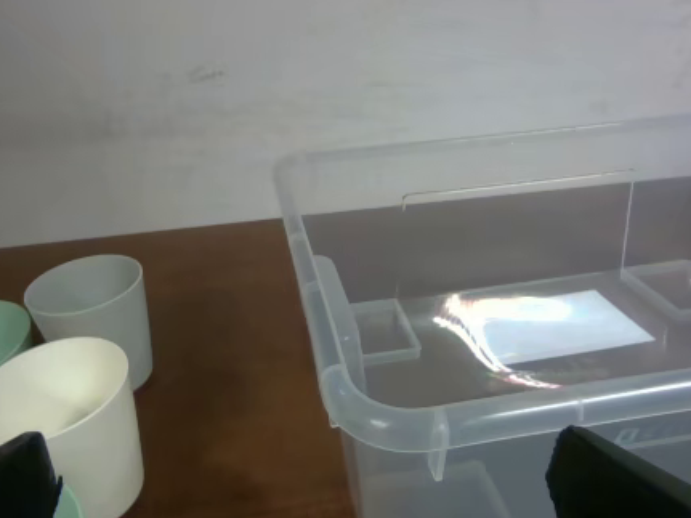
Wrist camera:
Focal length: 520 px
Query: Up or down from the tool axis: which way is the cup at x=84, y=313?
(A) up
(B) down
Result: B
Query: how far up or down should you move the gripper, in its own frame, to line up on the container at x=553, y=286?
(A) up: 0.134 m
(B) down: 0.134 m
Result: B
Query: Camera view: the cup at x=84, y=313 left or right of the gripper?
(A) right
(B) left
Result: B
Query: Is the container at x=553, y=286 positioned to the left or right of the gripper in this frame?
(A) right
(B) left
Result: A
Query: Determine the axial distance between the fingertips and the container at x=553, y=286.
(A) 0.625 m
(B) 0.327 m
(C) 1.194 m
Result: B
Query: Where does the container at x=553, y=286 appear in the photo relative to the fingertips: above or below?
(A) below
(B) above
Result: B
